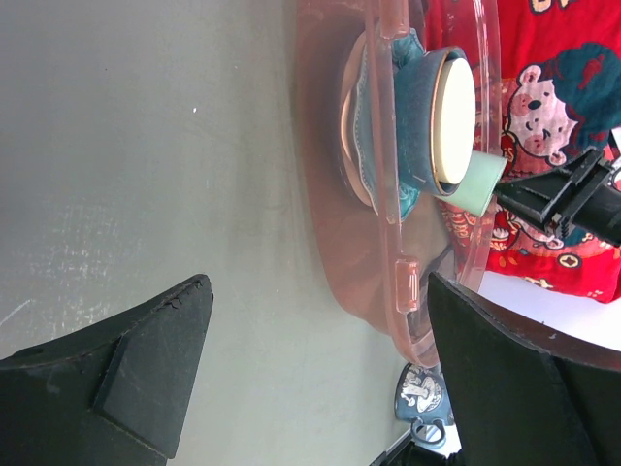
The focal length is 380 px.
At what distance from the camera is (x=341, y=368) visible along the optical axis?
435 mm

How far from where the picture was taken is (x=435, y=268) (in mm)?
714

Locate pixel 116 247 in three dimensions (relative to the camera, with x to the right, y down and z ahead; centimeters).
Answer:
(-11.0, 0.7, 21.0)

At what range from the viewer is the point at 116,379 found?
0.269 feet

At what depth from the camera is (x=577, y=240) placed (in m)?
0.631

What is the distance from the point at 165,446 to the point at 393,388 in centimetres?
53.1

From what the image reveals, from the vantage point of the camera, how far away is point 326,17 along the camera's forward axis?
33.4cm

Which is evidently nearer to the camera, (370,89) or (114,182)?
(114,182)

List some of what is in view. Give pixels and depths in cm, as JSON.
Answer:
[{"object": "blue bowl", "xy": [419, 116], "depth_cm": 31.9}]

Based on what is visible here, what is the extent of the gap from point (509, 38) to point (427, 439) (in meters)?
0.597

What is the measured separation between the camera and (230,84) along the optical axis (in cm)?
26.8

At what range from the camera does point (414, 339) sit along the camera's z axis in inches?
12.11

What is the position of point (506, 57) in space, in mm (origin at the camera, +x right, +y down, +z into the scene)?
(261, -240, 511)

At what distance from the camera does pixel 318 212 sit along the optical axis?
36.2 centimetres

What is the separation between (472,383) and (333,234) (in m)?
0.279

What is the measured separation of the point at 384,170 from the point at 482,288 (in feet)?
2.335

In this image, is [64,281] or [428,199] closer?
[64,281]

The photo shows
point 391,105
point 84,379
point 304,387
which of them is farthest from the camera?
point 304,387
